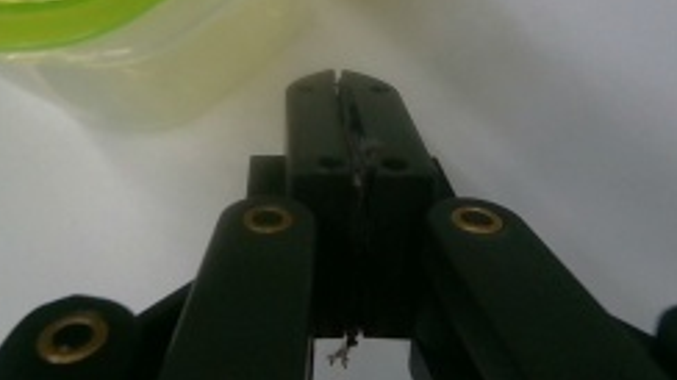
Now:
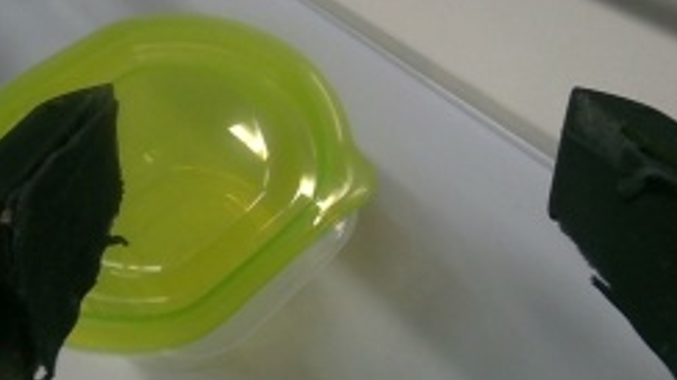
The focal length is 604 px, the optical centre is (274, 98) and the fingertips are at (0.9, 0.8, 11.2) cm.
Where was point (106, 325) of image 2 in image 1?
out of view
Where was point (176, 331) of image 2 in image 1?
[78, 22]
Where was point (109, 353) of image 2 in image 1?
out of view
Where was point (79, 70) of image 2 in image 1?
out of view
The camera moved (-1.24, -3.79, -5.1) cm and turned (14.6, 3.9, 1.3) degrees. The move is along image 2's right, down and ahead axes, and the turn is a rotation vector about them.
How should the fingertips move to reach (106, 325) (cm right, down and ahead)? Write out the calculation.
Same point in image 1: out of view, so can't triangulate
Estimated depth ≈ 12.9 cm
Right of the camera = (x - centre x) · depth / focal length = (106 - 274) · 12.9 / 604 = -3.6 cm
Down from the camera = (y - centre y) · depth / focal length = (325 - 98) · 12.9 / 604 = 4.8 cm
Offset = (right, down, depth) - fingertips = (-3.6, 4.8, 12.9) - (0.9, 0.8, 11.2) = (-4.5, 4.0, 1.7) cm
Between the fingers? no
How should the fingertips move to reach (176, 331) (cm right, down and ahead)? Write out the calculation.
Same point in image 1: (78, 22)
Lens distortion: small
Corrected for the turn = (78, 22) rotated by (-14.6, -3.9, -1.3) degrees = (31, 182)
Disparity in y = 182 - 331 = -149 px
Pixels from centre = 182 - 98 = 84 px
Depth = (focal length · move down - pixels from centre · move ahead) / disparity = (604 · (-3.79) - 84 · (-5.1)) / (-149) = (-2289.16 - (-428.4)) / (-149) = -1860.76 / (-149) = 12.5 cm
Right of the camera = (x - centre x) · depth / focal length = (176 - 274) · 12.5 / 604 = -2.0 cm
Down from the camera = (y - centre y) · depth / focal length = (331 - 98) · 12.5 / 604 = 4.8 cm
Offset = (right, down, depth) - fingertips = (-2.0, 4.8, 12.5) - (0.9, 0.8, 11.2) = (-2.9, 4.0, 1.3) cm
Between the fingers? no
